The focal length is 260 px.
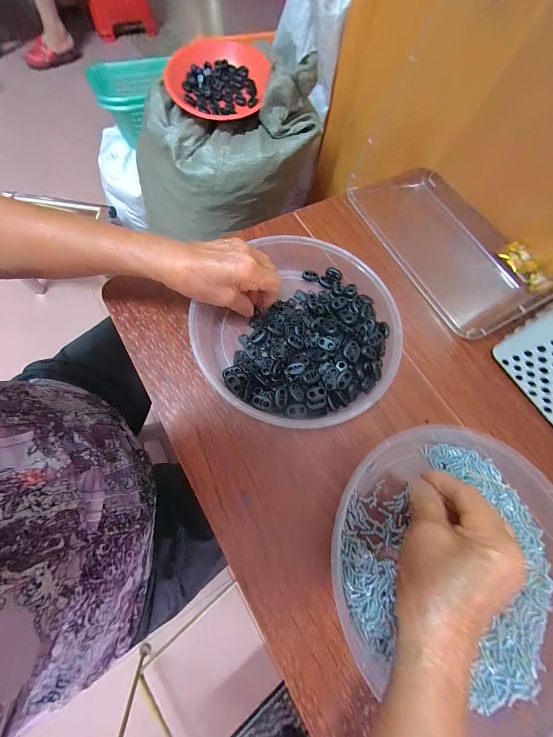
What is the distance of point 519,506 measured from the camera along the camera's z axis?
272 mm

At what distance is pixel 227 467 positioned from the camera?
268mm

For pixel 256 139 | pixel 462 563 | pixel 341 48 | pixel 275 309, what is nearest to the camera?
pixel 462 563

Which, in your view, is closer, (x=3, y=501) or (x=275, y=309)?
(x=3, y=501)

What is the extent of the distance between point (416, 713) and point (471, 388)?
0.310 m

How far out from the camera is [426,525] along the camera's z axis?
188mm

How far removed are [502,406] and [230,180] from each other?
21.79 inches

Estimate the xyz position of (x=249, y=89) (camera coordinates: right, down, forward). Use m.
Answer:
(-0.049, -0.500, 0.474)

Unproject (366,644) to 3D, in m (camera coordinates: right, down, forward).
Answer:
(0.074, 0.227, 0.217)

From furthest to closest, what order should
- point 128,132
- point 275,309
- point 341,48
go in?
point 128,132 > point 341,48 > point 275,309

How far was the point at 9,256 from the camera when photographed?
23.7cm

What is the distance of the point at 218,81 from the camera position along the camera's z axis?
1.563ft

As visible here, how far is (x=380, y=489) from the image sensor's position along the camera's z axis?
0.269m

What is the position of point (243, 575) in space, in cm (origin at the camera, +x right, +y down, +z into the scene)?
(-3.0, 18.7, 23.9)

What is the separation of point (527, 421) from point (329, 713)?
13.92 inches

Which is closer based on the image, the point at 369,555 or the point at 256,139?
the point at 369,555

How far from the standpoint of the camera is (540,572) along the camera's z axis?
25.2 cm

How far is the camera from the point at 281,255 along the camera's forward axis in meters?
0.370

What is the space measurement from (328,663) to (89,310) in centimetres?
108.5

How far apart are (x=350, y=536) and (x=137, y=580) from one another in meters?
0.229

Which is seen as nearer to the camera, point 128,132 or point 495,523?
point 495,523

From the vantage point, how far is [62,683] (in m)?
0.216

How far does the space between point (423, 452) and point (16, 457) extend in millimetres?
366
